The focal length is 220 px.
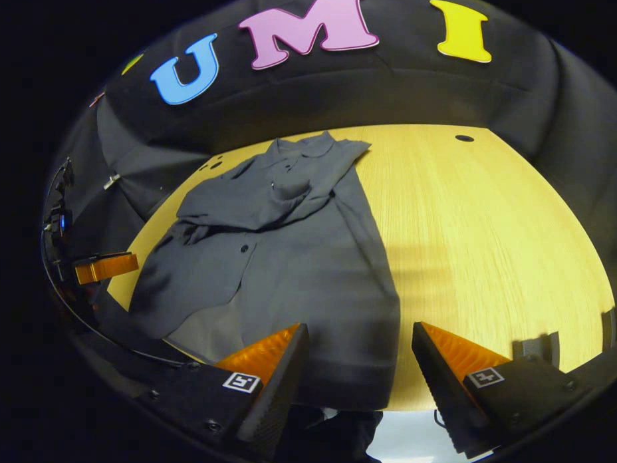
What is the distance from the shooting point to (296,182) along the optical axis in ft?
1.028

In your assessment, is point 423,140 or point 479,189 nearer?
point 479,189

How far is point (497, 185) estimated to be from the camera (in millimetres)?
260

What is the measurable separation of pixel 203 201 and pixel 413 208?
374 mm

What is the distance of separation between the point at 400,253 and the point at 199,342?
29.9cm

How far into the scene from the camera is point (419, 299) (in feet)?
0.616

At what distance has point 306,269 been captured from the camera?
25.7cm

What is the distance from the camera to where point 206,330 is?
23.5 centimetres

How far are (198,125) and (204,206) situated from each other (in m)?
0.582

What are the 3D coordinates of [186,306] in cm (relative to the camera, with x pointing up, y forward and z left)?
(-12.6, 27.7, 19.9)

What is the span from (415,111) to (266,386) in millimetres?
746

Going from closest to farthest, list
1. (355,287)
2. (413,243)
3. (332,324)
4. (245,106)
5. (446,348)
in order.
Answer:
(446,348) < (332,324) < (355,287) < (413,243) < (245,106)

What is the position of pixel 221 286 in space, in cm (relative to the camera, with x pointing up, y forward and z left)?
(-8.6, 28.2, 12.9)

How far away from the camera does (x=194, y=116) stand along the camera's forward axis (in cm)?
62.4

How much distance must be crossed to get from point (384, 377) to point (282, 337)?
0.105 meters

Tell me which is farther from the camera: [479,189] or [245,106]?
[245,106]

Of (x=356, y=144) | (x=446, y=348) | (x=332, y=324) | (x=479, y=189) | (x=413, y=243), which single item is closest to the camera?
(x=446, y=348)

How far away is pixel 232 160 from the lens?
0.733 metres

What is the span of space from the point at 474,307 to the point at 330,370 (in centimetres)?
16.1

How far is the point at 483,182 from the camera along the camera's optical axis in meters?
0.276

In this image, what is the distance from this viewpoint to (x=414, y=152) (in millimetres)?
415

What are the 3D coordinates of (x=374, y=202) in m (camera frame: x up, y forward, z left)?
(0.052, 0.321, -0.103)
